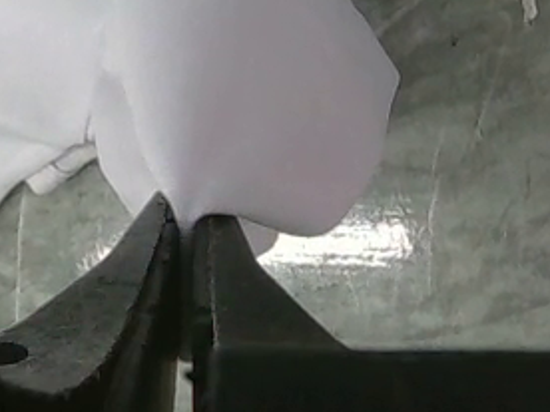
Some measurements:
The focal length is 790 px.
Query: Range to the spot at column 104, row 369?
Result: 7.1cm
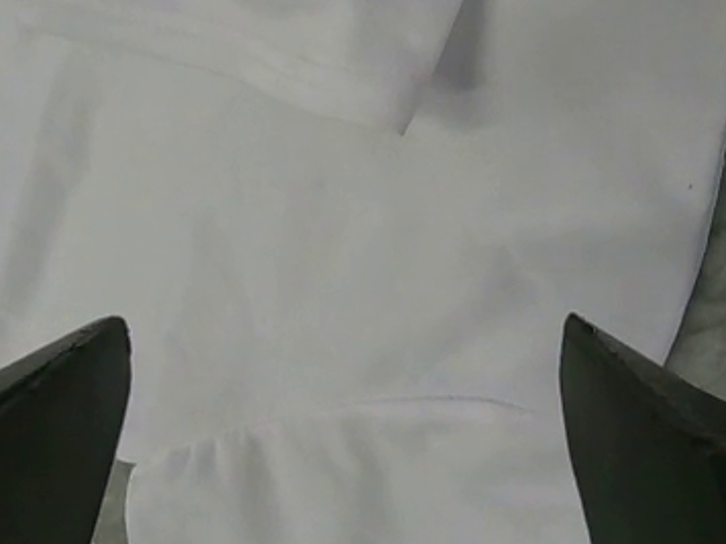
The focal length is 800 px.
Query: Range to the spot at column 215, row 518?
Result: 30.5cm
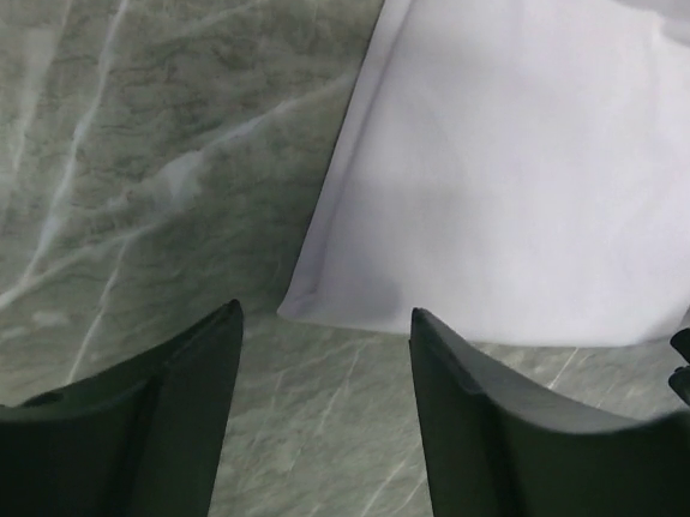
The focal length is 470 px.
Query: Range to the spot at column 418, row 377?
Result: 13.0cm
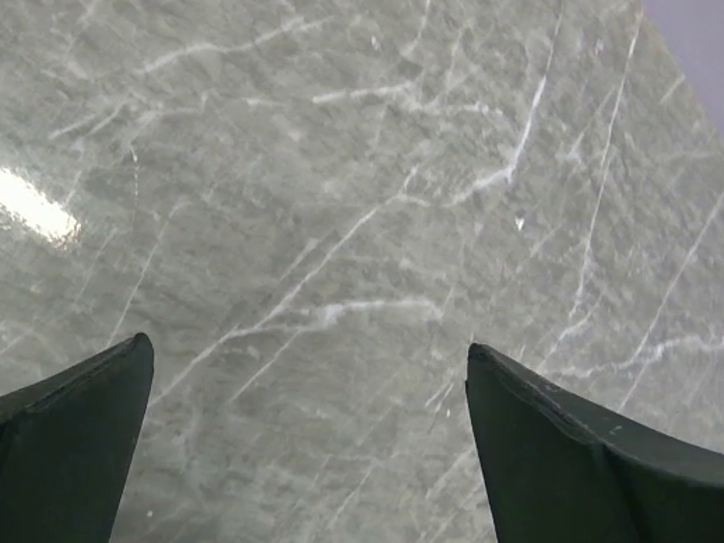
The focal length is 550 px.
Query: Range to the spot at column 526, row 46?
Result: 45.0cm
